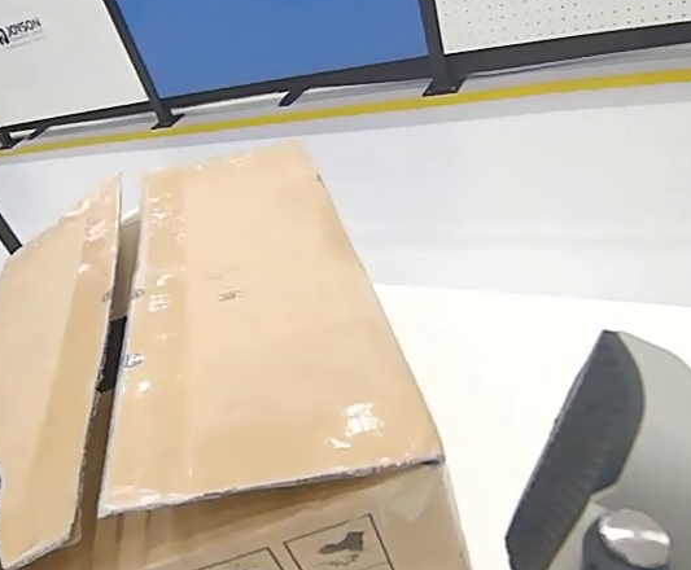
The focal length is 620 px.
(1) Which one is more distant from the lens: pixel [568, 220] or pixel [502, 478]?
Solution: pixel [568, 220]
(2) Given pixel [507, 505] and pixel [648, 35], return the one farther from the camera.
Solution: pixel [648, 35]
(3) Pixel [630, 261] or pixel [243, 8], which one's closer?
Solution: pixel [630, 261]
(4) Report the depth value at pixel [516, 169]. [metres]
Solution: approx. 1.93 metres
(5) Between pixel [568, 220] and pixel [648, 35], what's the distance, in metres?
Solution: approx. 0.98 metres
